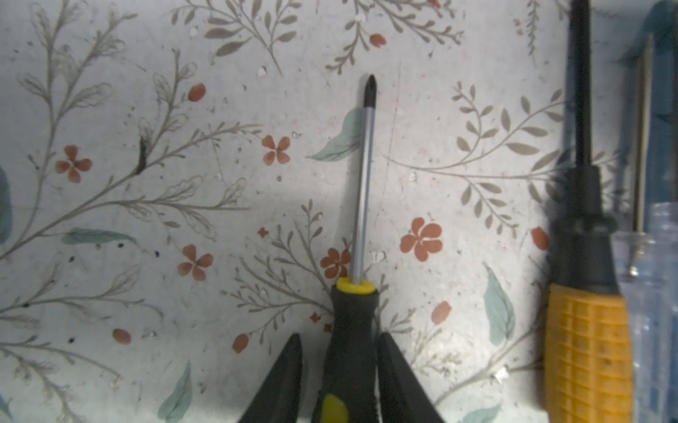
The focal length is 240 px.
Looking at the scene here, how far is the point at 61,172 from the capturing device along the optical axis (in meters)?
0.098

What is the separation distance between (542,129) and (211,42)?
5.45 inches

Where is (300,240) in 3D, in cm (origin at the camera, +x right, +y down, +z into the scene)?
(-1.6, 1.1, 9.8)

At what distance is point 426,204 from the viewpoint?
0.097m

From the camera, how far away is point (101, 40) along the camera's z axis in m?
0.097

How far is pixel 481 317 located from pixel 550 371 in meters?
0.028

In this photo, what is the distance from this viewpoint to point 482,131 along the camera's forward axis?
0.096m

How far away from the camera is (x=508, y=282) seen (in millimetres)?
97

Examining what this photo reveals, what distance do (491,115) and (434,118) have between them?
23 millimetres

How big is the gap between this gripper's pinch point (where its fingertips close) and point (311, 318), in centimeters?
1.5

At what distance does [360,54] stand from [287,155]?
48mm

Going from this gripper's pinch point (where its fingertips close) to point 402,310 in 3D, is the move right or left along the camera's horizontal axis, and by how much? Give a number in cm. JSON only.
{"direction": "right", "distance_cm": 2.7}

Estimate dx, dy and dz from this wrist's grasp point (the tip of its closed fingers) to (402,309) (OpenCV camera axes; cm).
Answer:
(2.7, -1.4, 0.3)

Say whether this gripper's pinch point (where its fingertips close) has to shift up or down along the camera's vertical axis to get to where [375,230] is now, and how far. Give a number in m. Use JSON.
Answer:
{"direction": "up", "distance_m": 0.044}

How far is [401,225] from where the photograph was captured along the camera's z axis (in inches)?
3.83

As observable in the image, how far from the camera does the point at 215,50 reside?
0.096 meters

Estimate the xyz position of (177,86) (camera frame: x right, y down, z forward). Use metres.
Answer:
(-0.066, -0.048, 0.097)

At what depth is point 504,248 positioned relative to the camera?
0.318 ft

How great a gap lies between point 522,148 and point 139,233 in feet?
0.526

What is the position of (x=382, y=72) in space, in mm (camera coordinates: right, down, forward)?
(18, -53, 96)

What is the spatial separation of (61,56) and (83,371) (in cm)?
12.2

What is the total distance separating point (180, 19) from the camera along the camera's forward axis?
96mm
